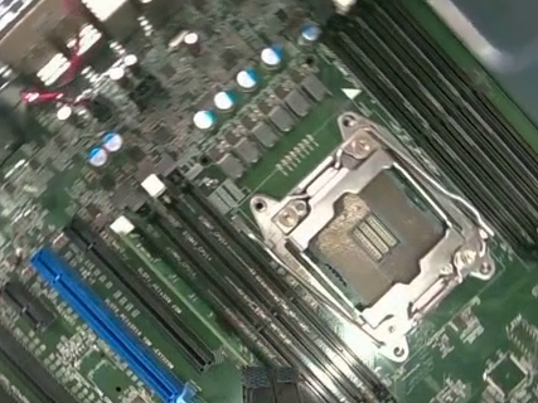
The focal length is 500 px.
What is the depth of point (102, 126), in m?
0.225
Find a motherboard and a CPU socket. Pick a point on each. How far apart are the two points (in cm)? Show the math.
Motherboard: at (285, 176), depth ≈ 22.7 cm
CPU socket: at (369, 231), depth ≈ 22.6 cm
Offset across the image ≈ 4.6 cm
Depth offset = 22.7 - 22.6 = 0.1 cm
Straight-line distance = sqrt(offset across the image^2 + depth offset^2) = sqrt(4.6^2 + 0.1^2) = 4.6 cm
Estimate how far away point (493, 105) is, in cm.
22.3
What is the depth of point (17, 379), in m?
0.227
